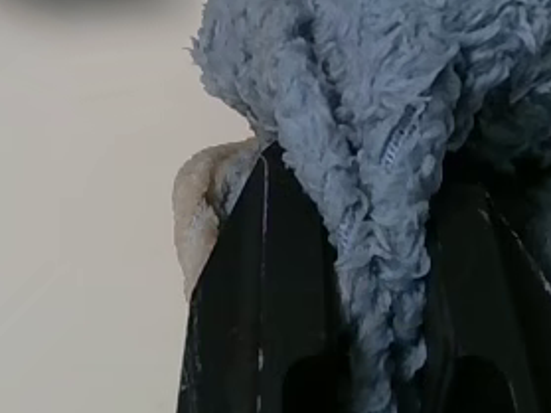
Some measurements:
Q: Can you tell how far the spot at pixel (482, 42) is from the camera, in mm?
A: Roughly 84 mm from the viewpoint.
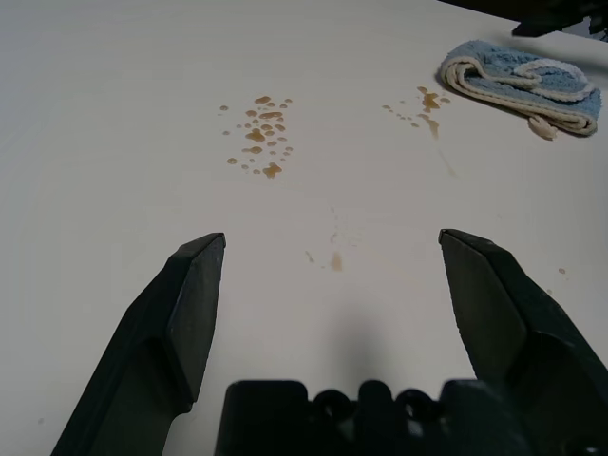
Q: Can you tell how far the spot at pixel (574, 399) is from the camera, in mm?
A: Roughly 71 mm from the viewpoint.
